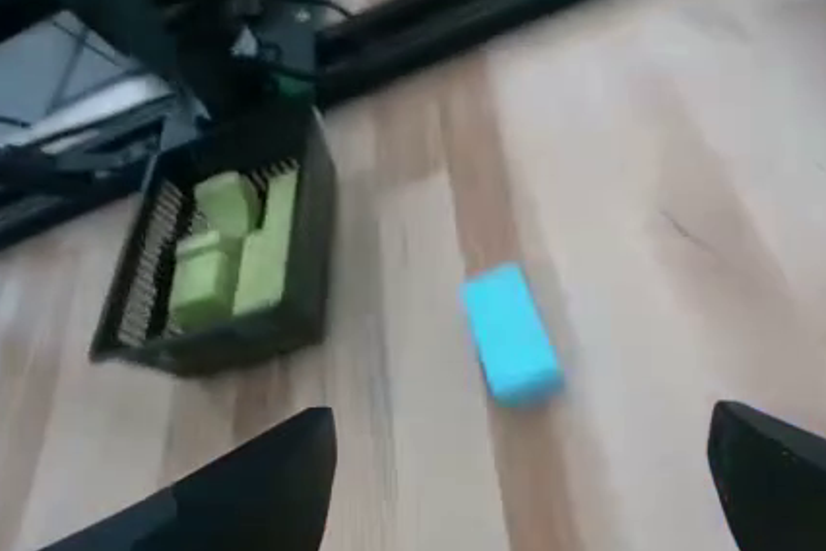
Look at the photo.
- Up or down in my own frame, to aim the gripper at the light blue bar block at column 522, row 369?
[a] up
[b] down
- [b]
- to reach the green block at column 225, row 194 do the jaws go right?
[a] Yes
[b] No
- [b]
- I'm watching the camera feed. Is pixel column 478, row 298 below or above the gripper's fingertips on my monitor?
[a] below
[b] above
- [b]
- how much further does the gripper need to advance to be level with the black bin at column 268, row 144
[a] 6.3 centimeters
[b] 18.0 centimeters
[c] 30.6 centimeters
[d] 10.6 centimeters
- [c]
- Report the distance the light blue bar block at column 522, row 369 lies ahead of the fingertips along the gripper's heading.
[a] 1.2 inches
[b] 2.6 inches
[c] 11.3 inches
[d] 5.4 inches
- [d]
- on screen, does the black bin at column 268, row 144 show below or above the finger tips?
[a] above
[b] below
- [a]
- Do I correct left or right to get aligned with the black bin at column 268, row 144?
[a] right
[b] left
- [b]
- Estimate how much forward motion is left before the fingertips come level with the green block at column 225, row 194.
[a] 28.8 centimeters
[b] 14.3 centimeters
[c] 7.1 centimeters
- [a]
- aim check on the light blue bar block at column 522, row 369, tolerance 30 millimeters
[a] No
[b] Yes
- [a]
